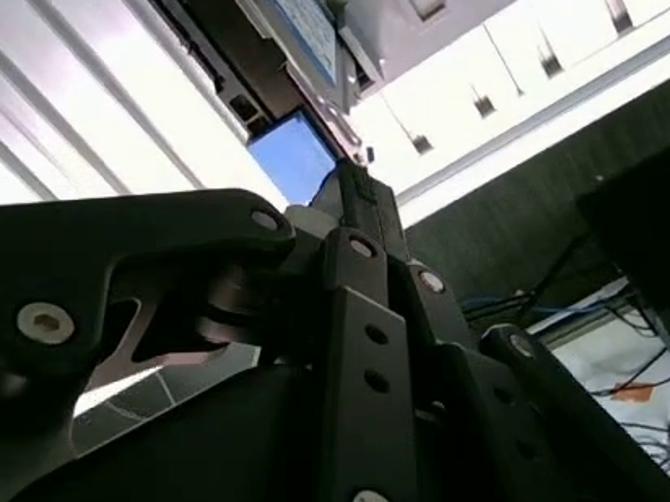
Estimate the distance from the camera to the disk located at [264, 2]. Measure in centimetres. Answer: 19.5 cm
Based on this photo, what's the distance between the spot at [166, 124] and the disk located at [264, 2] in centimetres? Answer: 17.6 cm
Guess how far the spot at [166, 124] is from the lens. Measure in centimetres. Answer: 35.5 cm
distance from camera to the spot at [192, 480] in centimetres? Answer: 6.9 cm
